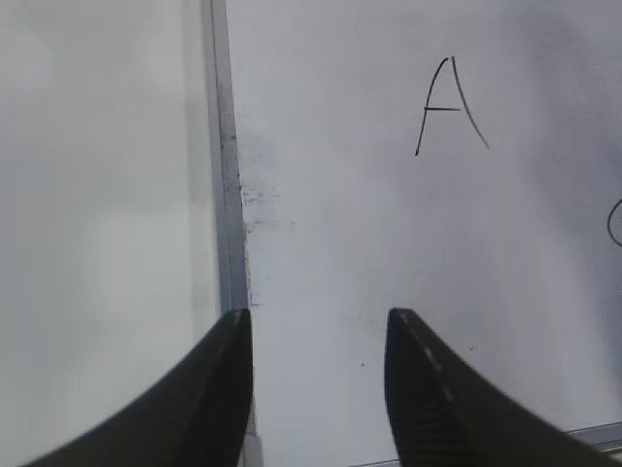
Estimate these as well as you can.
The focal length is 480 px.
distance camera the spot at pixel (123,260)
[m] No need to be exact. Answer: It's about 0.29 m away.
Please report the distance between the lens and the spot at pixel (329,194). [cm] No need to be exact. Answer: About 33 cm from the camera.
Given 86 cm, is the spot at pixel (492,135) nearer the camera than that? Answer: Yes
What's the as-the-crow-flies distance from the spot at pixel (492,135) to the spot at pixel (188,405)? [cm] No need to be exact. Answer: It's about 35 cm.
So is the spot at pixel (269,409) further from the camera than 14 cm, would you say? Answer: Yes
